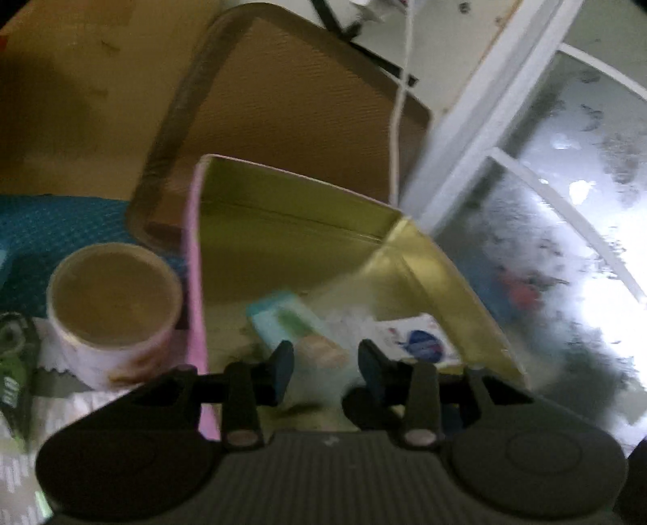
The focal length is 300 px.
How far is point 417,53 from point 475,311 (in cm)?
37.7

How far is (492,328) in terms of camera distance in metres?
0.299

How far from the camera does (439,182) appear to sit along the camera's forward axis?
50.2 cm

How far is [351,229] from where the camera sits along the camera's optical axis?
1.356ft

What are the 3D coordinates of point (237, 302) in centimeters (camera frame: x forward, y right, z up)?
(24.5, -7.9, -2.3)

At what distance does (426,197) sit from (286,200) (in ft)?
0.972

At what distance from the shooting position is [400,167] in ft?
1.447

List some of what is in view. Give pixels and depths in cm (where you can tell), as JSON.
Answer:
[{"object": "window", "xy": [566, 202]}, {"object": "blue cloth", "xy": [49, 238]}, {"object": "pack", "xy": [299, 335]}, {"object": "round paper cup", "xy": [113, 311], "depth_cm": 12.9}]

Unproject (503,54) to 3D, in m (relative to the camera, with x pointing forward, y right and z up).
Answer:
(0.341, 0.295, 0.378)

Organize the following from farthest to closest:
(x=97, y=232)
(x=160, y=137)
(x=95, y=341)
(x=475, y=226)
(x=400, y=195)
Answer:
(x=400, y=195) → (x=475, y=226) → (x=160, y=137) → (x=97, y=232) → (x=95, y=341)

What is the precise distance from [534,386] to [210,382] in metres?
0.476

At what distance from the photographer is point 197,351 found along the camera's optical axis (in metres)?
0.132

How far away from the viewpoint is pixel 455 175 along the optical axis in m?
0.484

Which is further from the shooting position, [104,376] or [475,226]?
[475,226]

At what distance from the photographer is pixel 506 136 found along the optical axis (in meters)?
0.409

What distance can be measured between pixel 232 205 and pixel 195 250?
0.168 m

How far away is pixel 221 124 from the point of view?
0.294m

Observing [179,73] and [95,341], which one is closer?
[95,341]
